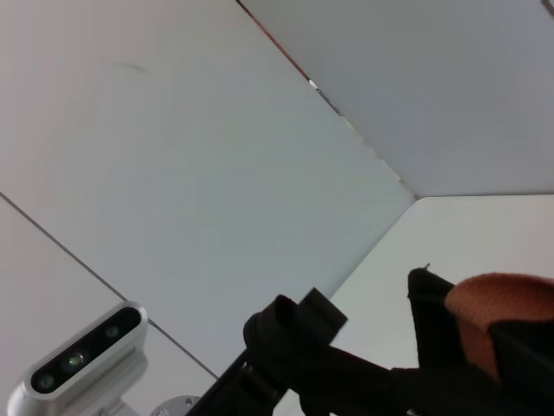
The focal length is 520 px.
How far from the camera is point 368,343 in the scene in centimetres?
61.8

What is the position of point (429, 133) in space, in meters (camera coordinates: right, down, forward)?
(0.190, -0.093, 0.658)

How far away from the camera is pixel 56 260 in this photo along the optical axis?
69.7 centimetres

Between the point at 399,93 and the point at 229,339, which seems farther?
the point at 229,339

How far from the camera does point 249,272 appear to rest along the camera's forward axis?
0.765m

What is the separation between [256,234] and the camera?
0.765 metres

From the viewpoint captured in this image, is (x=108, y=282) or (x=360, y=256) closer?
(x=108, y=282)

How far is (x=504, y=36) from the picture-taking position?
0.456 m

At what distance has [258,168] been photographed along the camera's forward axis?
76.0 centimetres

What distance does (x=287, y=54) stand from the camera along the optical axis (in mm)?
759

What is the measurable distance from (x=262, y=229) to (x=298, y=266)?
0.079 m

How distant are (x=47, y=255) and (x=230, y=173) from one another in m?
0.264

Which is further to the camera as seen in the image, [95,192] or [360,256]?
[360,256]

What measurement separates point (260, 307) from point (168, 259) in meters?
0.153

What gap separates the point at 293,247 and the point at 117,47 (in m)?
0.367

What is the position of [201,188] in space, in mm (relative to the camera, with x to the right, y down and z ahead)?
(-106, -28, 740)

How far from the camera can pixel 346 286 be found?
2.550 feet

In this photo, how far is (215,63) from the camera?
736 millimetres

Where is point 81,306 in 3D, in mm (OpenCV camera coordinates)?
(-261, 131, 708)

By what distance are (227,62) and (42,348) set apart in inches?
17.98

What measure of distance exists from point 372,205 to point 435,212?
0.103 metres
